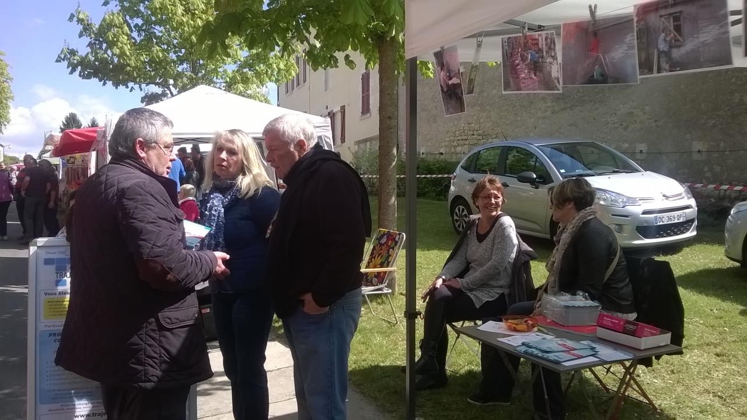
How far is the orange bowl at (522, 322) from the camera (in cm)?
310.0
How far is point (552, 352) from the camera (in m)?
2.721
